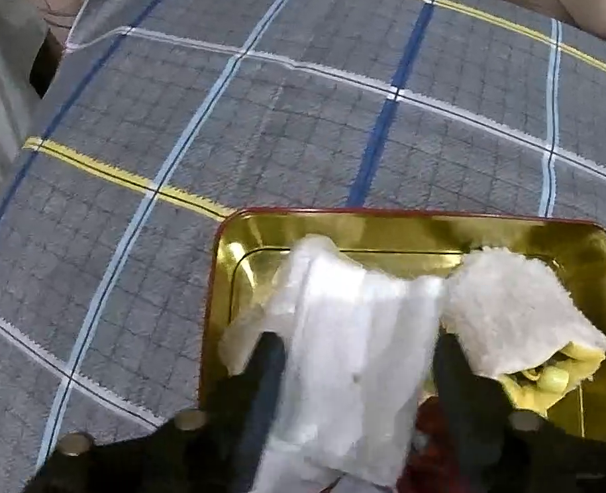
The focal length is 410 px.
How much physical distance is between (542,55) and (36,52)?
2.405ft

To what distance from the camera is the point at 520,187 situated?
0.674ft

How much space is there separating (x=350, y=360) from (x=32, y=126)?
271mm

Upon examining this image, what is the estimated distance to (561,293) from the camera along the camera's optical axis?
0.479ft

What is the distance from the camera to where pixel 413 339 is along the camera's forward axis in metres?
0.12

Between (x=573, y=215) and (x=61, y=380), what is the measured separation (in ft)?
0.98

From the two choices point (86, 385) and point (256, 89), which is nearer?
point (86, 385)

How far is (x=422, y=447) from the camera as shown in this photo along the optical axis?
0.346ft

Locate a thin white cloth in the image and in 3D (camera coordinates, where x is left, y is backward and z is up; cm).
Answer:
[358,340], at (-1.8, -13.0, -3.1)

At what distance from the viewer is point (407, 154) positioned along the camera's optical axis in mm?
215

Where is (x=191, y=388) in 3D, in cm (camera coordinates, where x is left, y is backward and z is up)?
(5.3, -17.7, -6.6)

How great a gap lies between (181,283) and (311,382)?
0.319 feet

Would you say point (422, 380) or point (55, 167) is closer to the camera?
point (422, 380)

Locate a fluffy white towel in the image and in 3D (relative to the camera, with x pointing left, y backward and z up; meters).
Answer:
(517, 313), at (-0.083, -0.141, -0.027)

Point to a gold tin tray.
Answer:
(226,280)

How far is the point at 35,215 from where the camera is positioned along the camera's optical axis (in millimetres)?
209

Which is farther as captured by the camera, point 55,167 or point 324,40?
point 324,40

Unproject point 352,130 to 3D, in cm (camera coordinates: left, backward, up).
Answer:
(-2.7, -22.1, 6.5)

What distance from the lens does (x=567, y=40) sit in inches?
9.56

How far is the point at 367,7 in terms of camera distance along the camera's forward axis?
258mm
